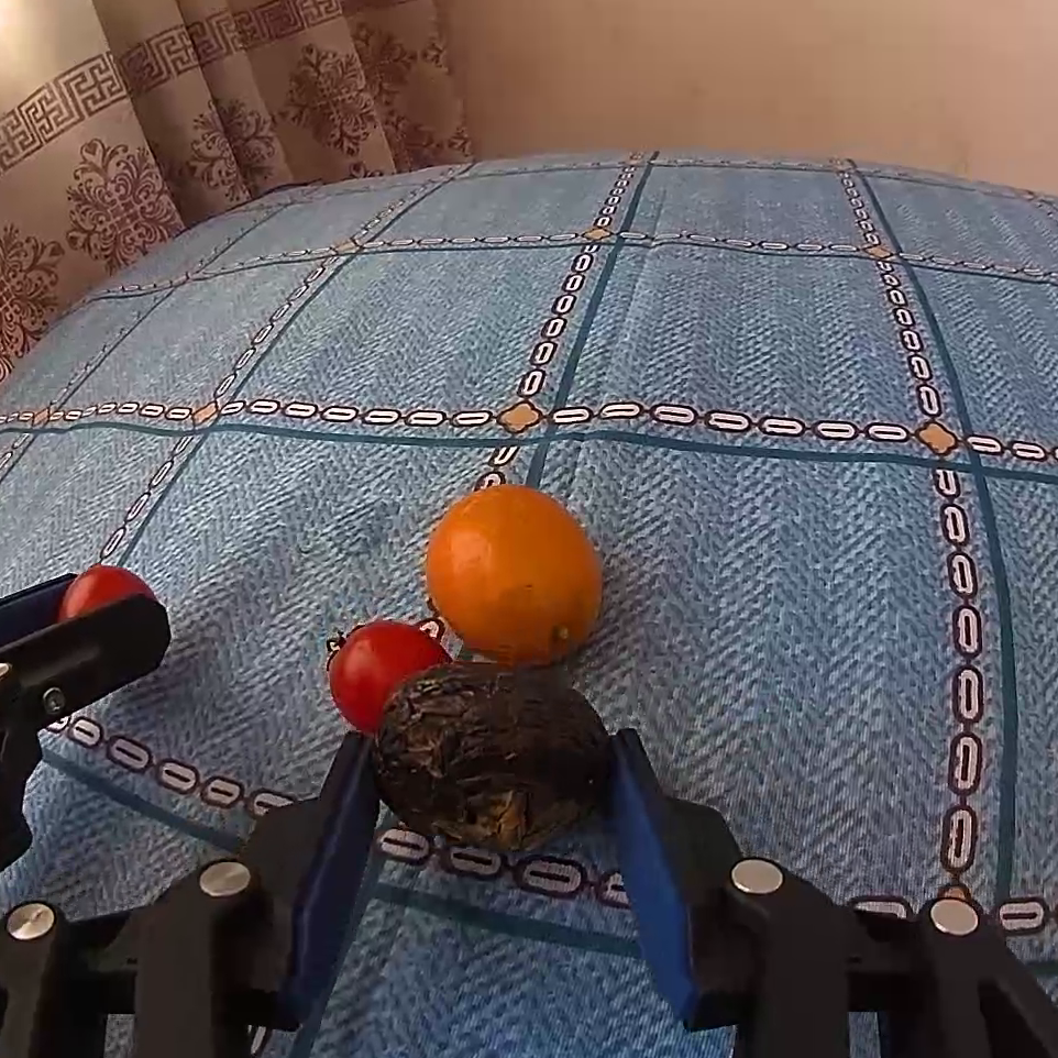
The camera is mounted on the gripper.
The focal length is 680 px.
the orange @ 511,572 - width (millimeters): 34
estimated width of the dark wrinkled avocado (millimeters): 40
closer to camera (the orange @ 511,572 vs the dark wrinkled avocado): dark wrinkled avocado
